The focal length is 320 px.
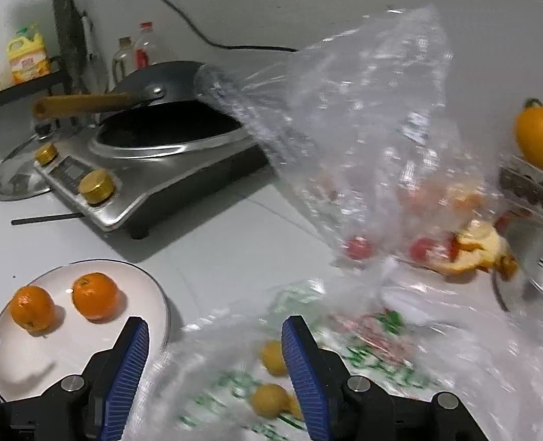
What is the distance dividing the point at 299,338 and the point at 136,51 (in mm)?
794

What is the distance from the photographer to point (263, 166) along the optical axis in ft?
1.740

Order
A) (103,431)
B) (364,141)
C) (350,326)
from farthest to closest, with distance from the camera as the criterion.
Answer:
(364,141) > (350,326) > (103,431)

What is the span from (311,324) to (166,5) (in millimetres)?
823

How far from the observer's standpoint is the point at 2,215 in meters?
0.411

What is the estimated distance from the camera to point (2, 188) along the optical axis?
19.10 inches

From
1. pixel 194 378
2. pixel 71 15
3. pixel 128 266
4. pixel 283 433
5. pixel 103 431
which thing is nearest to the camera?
pixel 103 431

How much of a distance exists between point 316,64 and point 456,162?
0.182m

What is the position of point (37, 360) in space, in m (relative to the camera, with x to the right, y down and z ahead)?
(-0.202, 0.124, 0.200)

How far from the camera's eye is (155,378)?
16.5cm

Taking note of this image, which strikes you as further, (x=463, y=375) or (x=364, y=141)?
(x=364, y=141)

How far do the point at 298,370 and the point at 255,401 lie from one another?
12.8 cm

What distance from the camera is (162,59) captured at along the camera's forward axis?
70.4 cm

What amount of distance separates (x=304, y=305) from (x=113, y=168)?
0.281 m

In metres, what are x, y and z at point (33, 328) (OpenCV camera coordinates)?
(-0.210, 0.096, 0.210)

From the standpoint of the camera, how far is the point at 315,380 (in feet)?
0.256

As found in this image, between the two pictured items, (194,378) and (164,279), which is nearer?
(194,378)

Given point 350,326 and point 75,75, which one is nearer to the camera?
point 350,326

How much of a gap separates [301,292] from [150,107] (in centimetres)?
38.2

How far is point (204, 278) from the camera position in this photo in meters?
0.316

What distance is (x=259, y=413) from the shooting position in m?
0.190

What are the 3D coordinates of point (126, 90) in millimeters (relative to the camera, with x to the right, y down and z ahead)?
(-243, -233, 475)

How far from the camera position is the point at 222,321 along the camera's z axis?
246 millimetres
